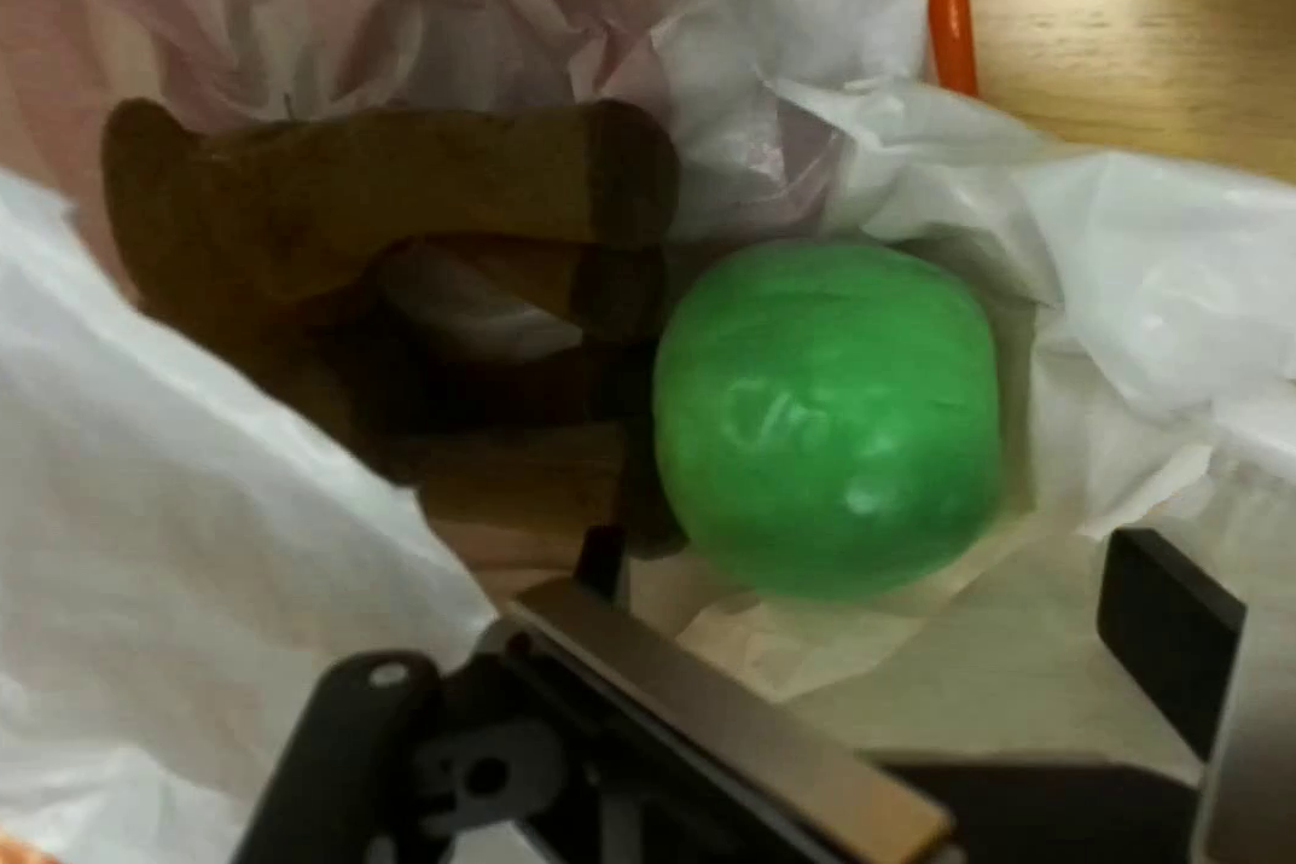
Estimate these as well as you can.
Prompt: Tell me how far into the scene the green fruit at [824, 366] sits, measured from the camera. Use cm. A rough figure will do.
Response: 16

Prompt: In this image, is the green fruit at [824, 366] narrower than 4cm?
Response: no

